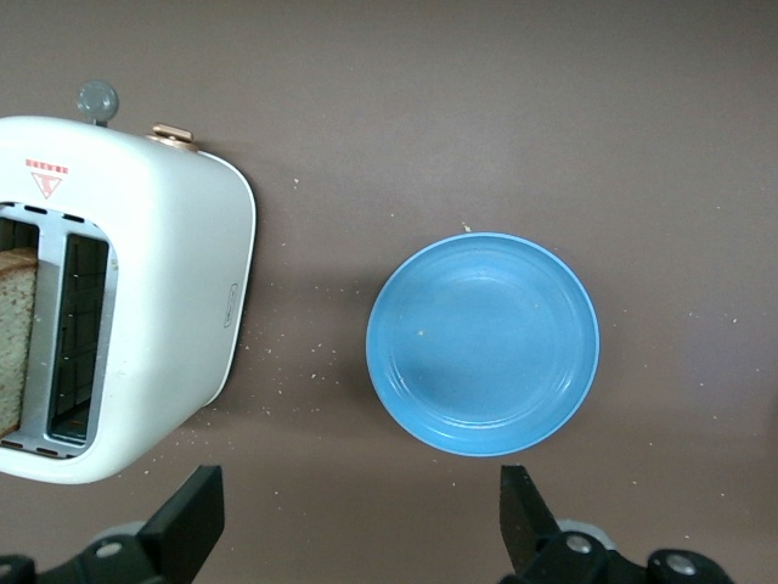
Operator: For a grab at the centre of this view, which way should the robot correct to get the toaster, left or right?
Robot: Left.
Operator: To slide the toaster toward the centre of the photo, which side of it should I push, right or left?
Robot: Left.
